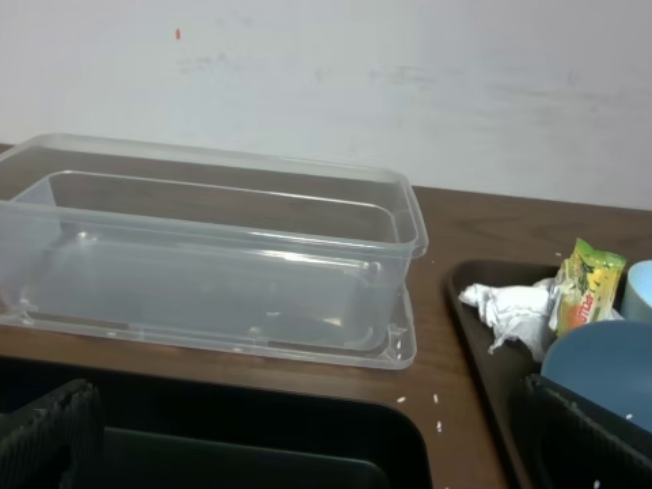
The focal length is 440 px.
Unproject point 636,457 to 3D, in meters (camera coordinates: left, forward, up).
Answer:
(-0.043, 0.063, -0.029)

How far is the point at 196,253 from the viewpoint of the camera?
0.290 m

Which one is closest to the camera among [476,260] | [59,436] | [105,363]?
[59,436]

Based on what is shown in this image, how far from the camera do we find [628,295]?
1.175ft

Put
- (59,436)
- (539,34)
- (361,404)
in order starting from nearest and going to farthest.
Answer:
1. (59,436)
2. (361,404)
3. (539,34)

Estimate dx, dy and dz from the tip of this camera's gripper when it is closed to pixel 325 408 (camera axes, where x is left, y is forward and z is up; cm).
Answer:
(-0.5, 15.0, -5.7)

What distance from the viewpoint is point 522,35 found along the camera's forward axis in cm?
53.1

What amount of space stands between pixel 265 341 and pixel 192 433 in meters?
0.090

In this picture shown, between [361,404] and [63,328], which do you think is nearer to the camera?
[361,404]

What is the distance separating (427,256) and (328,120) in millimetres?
234

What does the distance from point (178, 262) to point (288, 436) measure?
133 mm

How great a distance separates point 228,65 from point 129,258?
0.345 meters

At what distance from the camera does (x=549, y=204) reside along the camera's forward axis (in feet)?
2.030

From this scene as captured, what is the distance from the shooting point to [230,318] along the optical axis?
322 millimetres

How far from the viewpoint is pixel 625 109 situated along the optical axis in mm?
573

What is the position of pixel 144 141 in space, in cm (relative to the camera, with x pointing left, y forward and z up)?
(25.2, 59.9, 14.3)

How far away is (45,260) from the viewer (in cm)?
30.3

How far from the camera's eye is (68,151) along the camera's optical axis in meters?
0.375

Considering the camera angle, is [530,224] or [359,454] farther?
[530,224]

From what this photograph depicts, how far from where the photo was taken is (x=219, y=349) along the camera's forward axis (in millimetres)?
321

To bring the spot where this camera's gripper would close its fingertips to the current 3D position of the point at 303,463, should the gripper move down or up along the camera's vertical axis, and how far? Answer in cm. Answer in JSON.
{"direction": "down", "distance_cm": 9.3}

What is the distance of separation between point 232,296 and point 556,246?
1.282 ft

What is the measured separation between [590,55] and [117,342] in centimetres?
60.1

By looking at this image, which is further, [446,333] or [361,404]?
[446,333]

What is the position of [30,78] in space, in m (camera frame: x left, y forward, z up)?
(0.390, 0.557, 0.220)

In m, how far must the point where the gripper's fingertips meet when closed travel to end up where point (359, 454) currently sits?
0.186

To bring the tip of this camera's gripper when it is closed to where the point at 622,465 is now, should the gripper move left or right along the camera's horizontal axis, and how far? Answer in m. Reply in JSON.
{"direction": "right", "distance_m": 0.048}
